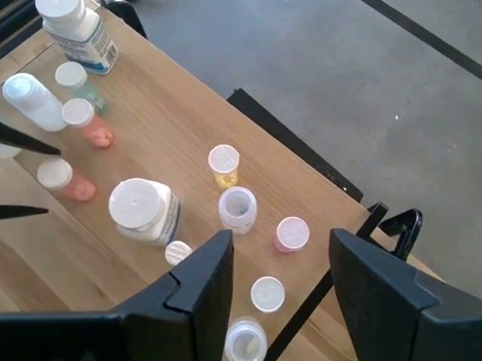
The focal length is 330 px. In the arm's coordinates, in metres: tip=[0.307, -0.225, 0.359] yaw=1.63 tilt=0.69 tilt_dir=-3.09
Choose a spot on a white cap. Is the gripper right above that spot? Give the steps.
White cap: pixel (267, 291)
Going straight down, the gripper lands at: (268, 278)
Gap right in the image ≈ -0.001 m
Gap up in the image ≈ -0.011 m
Image right, in the arm's axes = (cos(yaw), sin(yaw)) = (cos(1.63), sin(1.63)) = (-0.059, 0.998)
Image up, in the arm's axes = (-sin(yaw), cos(yaw)) = (-0.998, -0.059)
Move = gap right × image right + gap up × image up = -0.001 × (-0.059, 0.998) + (-0.011) × (-0.998, -0.059) = (0.011, 0.000) m
New position = tip + move = (0.307, -0.225) + (0.011, 0.000) = (0.318, -0.225) m
Distance to move = √(0.011² + 0.000²) = 0.011 m
Lined up (within 0.02 m)? 0.011 < 0.02, so yes
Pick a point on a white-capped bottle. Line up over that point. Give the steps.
White-capped bottle: pixel (27, 94)
Going straight down, the gripper lands at: (268, 278)
Gap right in the image ≈ -0.219 m
Gap up in the image ≈ 0.159 m
Image right, in the arm's axes = (cos(yaw), sin(yaw)) = (cos(1.63), sin(1.63)) = (-0.059, 0.998)
Image up, in the arm's axes = (-sin(yaw), cos(yaw)) = (-0.998, -0.059)
Move = gap right × image right + gap up × image up = -0.219 × (-0.059, 0.998) + 0.159 × (-0.998, -0.059) = (-0.146, -0.228) m
New position = tip + move = (0.307, -0.225) + (-0.146, -0.228) = (0.161, -0.453) m
Distance to move = √((-0.146)² + (-0.228)²) = 0.271 m
Lined up before moving (within 0.02 m)? 0.271 ≥ 0.02, so no
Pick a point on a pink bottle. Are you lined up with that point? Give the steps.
Pink bottle: pixel (79, 117)
Going straight down, the gripper lands at: (268, 278)
Gap right in the image ≈ -0.167 m
Gap up in the image ≈ 0.136 m
Image right, in the arm's axes = (cos(yaw), sin(yaw)) = (cos(1.63), sin(1.63)) = (-0.059, 0.998)
Image up, in the arm's axes = (-sin(yaw), cos(yaw)) = (-0.998, -0.059)
Move = gap right × image right + gap up × image up = -0.167 × (-0.059, 0.998) + 0.136 × (-0.998, -0.059) = (-0.126, -0.175) m
New position = tip + move = (0.307, -0.225) + (-0.126, -0.175) = (0.181, -0.400) m
Distance to move = √((-0.126)² + (-0.175)²) = 0.216 m
Lined up (within 0.02 m)? 0.216 ≥ 0.02, so no
